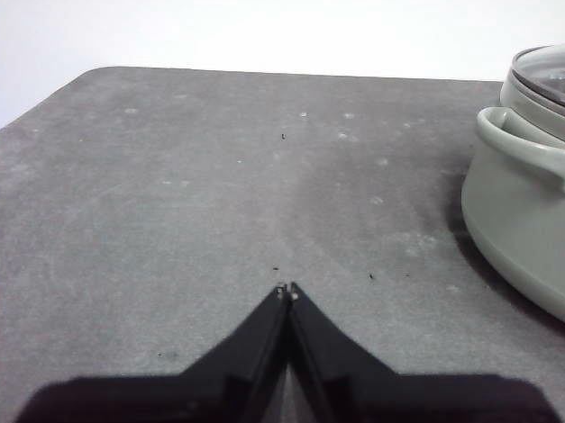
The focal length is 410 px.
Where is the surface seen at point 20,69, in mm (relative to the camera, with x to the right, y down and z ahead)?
(-459, -249, 725)

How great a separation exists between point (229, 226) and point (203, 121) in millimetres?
238

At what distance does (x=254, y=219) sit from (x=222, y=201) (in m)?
0.042

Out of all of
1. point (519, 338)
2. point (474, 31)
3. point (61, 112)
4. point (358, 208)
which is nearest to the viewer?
point (519, 338)

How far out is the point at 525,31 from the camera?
715 millimetres

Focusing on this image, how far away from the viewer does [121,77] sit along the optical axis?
2.266ft

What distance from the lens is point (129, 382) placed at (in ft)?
0.185

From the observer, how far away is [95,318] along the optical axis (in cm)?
26.5

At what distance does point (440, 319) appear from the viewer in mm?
275

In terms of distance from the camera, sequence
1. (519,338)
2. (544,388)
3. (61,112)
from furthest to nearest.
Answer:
(61,112) → (519,338) → (544,388)

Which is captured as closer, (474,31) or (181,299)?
(181,299)

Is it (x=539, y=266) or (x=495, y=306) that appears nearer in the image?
(x=539, y=266)

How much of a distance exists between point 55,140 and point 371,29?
53.2 cm

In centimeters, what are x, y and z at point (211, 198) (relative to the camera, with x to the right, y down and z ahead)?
(-6.7, -1.2, 38.9)

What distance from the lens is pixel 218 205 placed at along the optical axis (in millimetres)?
379

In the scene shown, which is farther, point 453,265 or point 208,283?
point 453,265

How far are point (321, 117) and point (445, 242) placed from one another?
0.289 meters

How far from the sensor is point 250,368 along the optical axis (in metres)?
0.080

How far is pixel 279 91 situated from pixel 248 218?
35.7 centimetres

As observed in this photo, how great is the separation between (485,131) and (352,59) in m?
0.550

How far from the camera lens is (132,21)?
692 millimetres

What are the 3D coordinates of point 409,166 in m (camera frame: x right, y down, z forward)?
(0.143, -0.051, 0.460)

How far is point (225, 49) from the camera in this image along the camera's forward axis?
2.368 ft
